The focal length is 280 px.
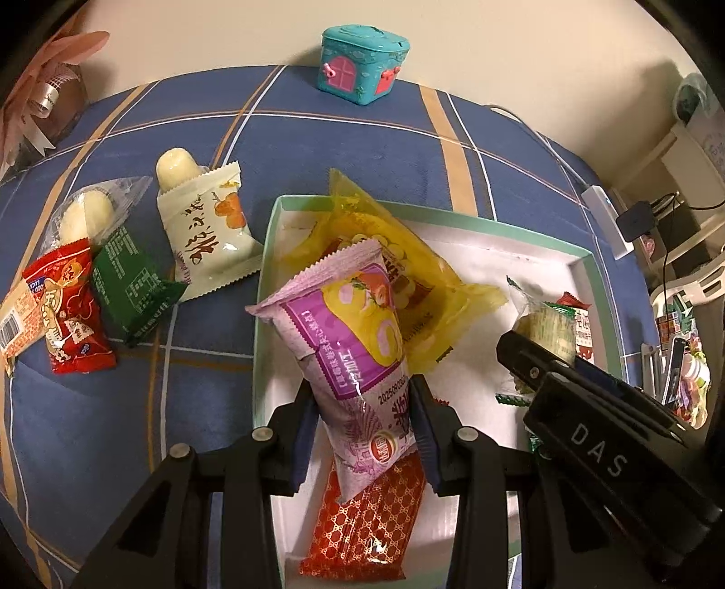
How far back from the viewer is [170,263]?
15.1 cm

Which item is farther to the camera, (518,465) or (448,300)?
(448,300)

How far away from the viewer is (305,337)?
8.9cm

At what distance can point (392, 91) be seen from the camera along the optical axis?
0.897 feet

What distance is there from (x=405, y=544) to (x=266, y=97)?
401mm

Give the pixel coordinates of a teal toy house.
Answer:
(362, 63)

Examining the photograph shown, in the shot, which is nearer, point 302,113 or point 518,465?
point 518,465

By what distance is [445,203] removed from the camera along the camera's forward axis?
0.211 meters

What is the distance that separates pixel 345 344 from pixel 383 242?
2.27 inches

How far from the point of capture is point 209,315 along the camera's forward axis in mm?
148

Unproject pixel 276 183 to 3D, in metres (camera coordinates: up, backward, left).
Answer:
(0.094, -0.184, 0.063)

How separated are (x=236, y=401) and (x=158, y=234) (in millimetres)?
130

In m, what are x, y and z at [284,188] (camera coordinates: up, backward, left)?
(0.089, -0.184, 0.056)

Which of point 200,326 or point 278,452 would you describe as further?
point 200,326

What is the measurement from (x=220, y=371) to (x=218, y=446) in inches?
1.70

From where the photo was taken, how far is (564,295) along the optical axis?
17.4 centimetres

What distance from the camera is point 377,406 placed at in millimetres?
96

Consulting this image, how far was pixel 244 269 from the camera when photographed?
0.153 m
